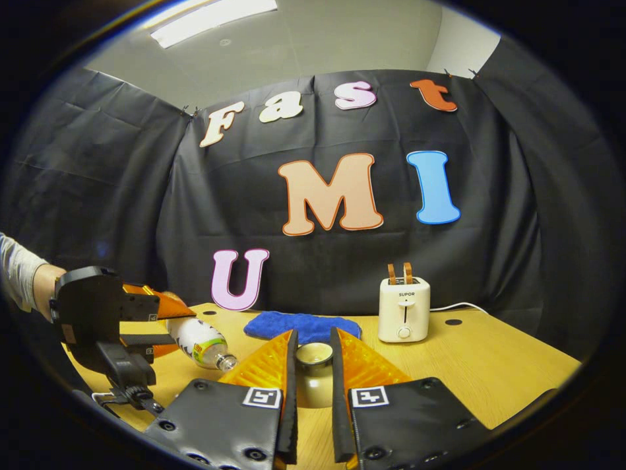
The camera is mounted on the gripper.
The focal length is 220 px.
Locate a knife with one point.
Not found.
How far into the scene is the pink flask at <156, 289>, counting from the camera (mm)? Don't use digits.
No pink flask in this image.
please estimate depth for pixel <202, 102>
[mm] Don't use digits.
One thousand one hundred ninety-five millimetres.
